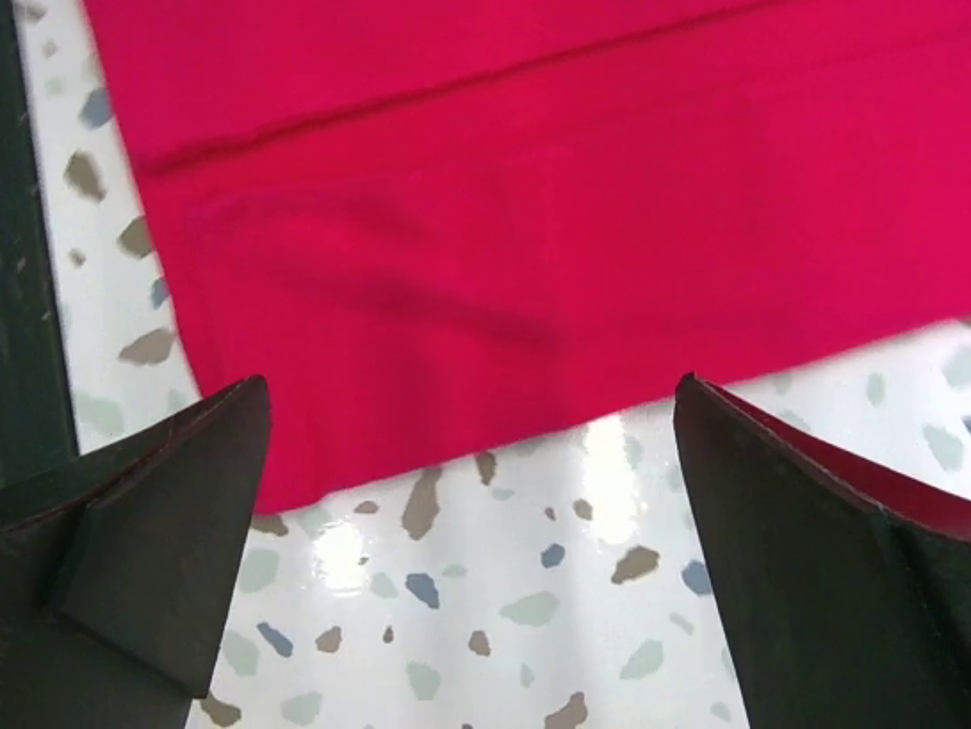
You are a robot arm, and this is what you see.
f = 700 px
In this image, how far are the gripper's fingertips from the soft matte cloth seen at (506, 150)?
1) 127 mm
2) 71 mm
1
